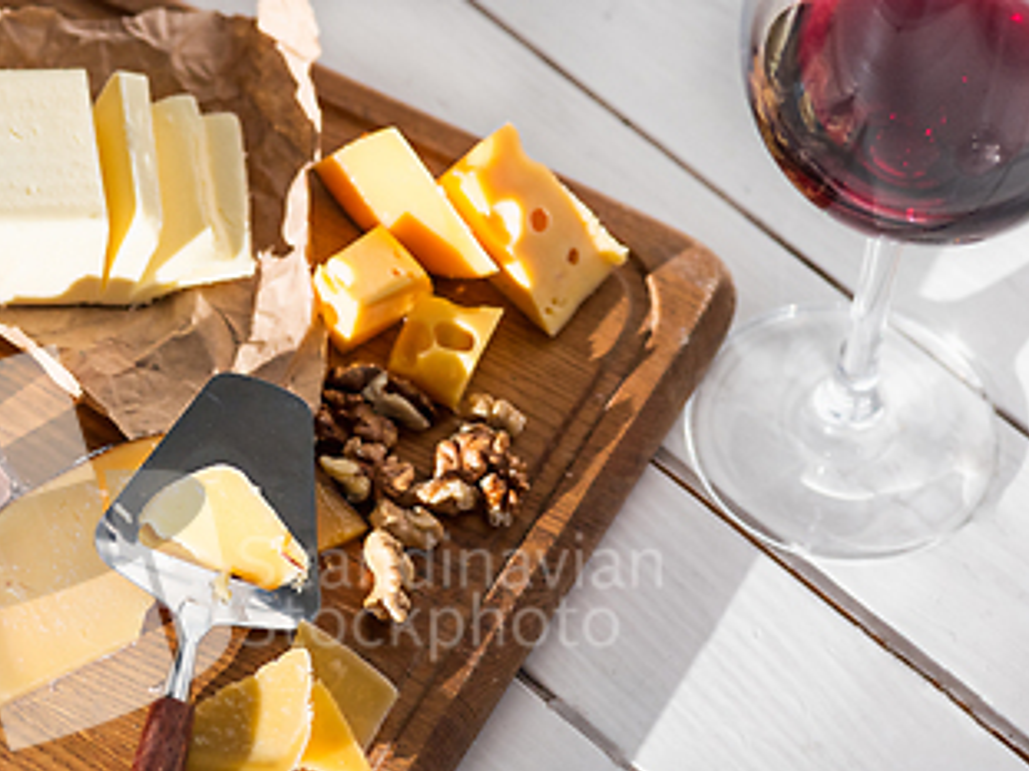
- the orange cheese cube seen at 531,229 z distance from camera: 570 millimetres
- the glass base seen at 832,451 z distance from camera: 575 millimetres
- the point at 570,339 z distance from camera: 578 millimetres
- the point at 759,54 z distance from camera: 478 millimetres
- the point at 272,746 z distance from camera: 512 millimetres
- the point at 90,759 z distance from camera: 519 millimetres
